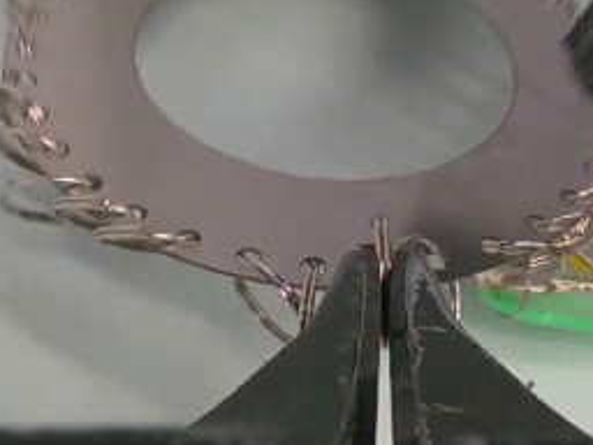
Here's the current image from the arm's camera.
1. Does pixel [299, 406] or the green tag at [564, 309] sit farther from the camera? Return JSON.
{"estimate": "green tag at [564, 309]"}
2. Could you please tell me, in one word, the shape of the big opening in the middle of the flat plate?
Oval
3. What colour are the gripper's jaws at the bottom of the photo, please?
The gripper's jaws are black.
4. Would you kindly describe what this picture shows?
A dark gripper reaches towards a flat grey-brown plate with a large central opening and many small metal rings hanging from holes along its edge, with a bright green item partly visible at the right.
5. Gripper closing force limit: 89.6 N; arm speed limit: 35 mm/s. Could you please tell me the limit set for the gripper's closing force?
89.6 N
